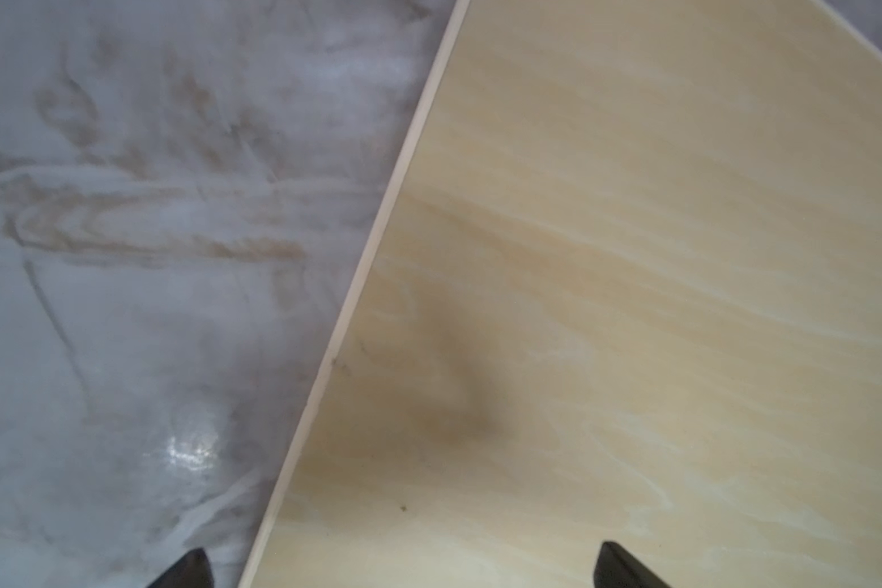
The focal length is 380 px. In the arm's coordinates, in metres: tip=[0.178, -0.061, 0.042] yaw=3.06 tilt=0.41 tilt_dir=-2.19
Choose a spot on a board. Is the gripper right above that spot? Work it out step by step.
Board: at (645, 341)
Where the gripper would land: (384, 497)
Gap right in the image ≈ 0.095 m
Gap up in the image ≈ 0.048 m
Image right, in the arm's axes = (cos(yaw), sin(yaw)) = (cos(3.06), sin(3.06)) = (-0.997, 0.082)
Image up, in the arm's axes = (-sin(yaw), cos(yaw)) = (-0.082, -0.997)
Move = gap right × image right + gap up × image up = 0.095 × (-0.997, 0.082) + 0.048 × (-0.082, -0.997) = (-0.099, -0.040) m
New position = tip + move = (0.178, -0.061) + (-0.099, -0.040) = (0.079, -0.101) m
Length of the move = √((-0.099)² + (-0.040)²) = 0.107 m
Lined up (within 0.02 m)? 0.107 ≥ 0.02, so no
